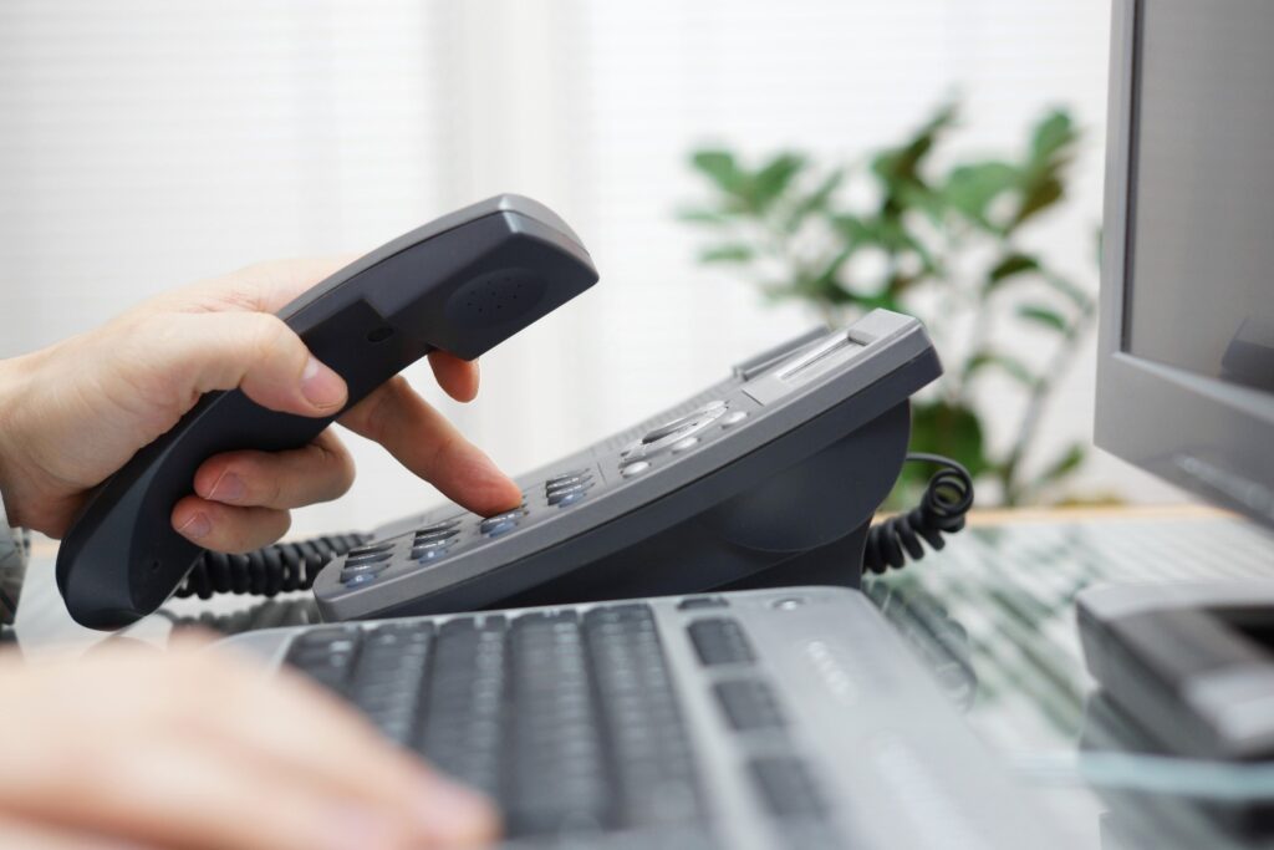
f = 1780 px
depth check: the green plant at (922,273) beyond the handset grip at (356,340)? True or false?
True

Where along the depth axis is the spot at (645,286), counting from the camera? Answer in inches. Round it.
Approximately 73 inches.

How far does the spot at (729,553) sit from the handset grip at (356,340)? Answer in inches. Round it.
roughly 6 inches

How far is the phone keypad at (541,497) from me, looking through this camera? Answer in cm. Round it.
Its depth is about 60 centimeters.

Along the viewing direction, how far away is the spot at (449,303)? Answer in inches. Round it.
Maybe 23 inches.

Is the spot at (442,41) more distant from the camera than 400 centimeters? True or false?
False

